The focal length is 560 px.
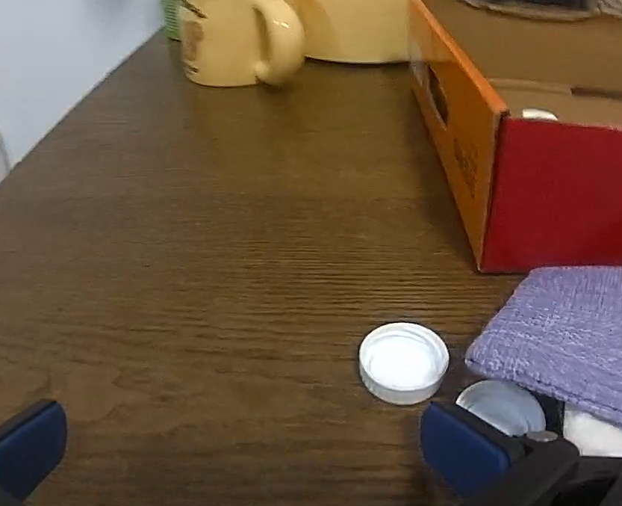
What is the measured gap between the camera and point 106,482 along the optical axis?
0.15m

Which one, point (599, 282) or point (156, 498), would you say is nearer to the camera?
point (156, 498)

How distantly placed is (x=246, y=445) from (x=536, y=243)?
136 mm

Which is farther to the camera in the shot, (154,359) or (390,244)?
(390,244)

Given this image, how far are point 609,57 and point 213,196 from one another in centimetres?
32.7

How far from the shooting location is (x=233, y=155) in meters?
0.32

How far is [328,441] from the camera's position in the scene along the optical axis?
0.550 ft

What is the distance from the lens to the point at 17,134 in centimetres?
79.4

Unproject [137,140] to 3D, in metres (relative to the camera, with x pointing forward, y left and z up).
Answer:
(0.346, 0.112, 0.074)

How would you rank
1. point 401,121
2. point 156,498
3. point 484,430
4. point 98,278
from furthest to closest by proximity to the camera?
1. point 401,121
2. point 98,278
3. point 156,498
4. point 484,430

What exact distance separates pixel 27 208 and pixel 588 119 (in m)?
0.37

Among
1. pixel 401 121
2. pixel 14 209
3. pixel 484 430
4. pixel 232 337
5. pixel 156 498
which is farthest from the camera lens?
pixel 401 121

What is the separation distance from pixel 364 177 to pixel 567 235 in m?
0.12

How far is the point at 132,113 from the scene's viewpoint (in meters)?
0.38

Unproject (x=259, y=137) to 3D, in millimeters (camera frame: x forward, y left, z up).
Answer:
(337, 31, 71)

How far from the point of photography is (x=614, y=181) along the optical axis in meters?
0.19

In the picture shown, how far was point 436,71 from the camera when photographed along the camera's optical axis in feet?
0.93

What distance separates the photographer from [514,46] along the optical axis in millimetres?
378

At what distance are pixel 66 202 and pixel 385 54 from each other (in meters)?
0.28

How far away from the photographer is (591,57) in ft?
1.24

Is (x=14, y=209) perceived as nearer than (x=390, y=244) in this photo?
No

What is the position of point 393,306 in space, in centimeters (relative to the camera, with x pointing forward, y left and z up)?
(21.5, -3.2, -2.1)

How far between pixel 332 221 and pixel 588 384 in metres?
0.15
